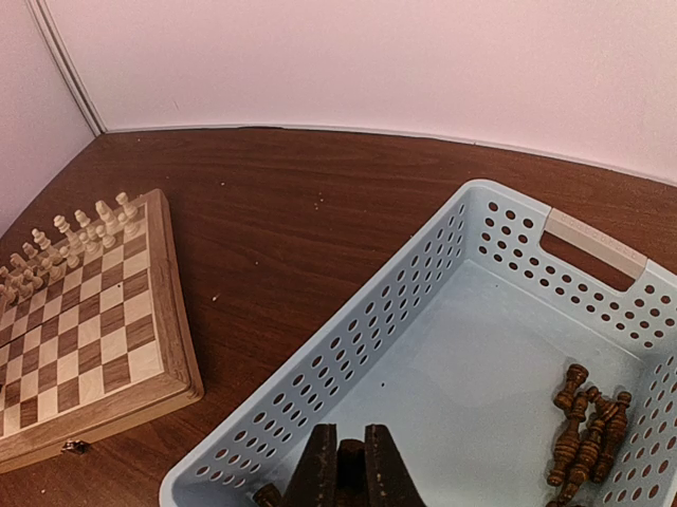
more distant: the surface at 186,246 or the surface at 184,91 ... the surface at 184,91
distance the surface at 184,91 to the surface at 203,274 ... 40 centimeters
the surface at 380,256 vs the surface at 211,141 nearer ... the surface at 380,256
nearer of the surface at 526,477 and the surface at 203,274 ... the surface at 526,477
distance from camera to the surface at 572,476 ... 16 centimeters
